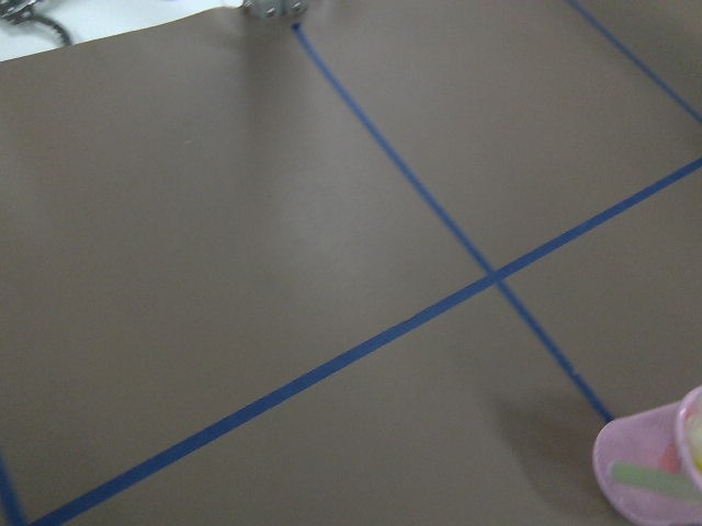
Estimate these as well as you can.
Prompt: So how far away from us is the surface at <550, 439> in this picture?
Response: Roughly 398 millimeters from the viewpoint.

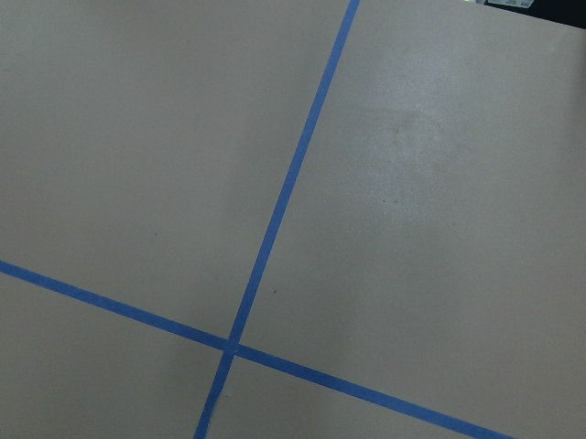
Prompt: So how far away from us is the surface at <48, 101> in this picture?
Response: Roughly 431 millimeters from the viewpoint.

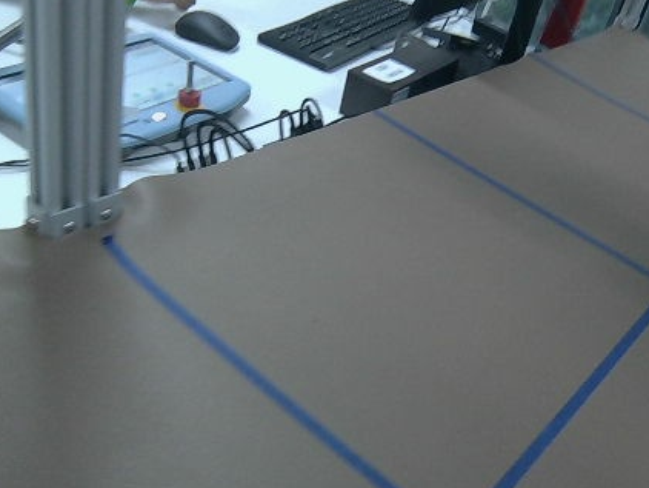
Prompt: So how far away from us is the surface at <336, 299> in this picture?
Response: Roughly 577 millimeters from the viewpoint.

